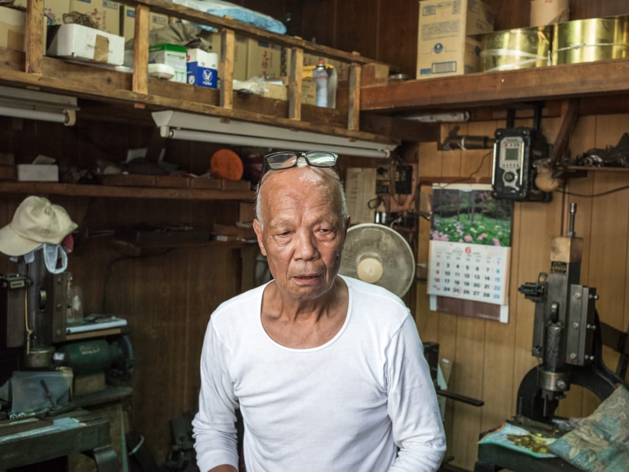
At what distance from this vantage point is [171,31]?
3.61 metres

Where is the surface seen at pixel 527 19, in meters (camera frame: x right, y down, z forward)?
(1.35, -1.36, 4.37)

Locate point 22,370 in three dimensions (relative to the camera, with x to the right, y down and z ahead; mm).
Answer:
(-1366, 630, 3237)

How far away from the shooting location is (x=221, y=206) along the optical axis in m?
4.95

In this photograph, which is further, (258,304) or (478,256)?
(478,256)

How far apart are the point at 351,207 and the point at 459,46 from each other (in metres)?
1.69

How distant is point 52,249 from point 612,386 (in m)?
2.79

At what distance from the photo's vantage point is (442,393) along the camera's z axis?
13.9 feet

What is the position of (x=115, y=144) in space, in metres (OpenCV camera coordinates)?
(-1.25, -0.57, 4.33)

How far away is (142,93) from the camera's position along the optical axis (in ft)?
10.2

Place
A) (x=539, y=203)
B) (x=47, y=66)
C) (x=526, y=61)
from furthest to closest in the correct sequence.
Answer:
(x=539, y=203)
(x=526, y=61)
(x=47, y=66)

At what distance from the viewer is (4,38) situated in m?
2.69

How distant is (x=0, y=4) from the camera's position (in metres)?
2.67

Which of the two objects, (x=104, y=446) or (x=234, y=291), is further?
(x=234, y=291)

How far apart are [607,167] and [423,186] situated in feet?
4.66

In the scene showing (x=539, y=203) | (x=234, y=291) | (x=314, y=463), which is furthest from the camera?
(x=234, y=291)

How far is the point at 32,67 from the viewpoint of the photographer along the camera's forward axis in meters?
2.72

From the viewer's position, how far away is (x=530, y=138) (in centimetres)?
408

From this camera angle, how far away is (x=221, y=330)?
1.73 metres

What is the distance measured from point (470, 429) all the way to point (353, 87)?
243 centimetres

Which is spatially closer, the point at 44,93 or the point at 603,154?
the point at 44,93

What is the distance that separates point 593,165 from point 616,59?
2.31 feet

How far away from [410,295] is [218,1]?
2.41m
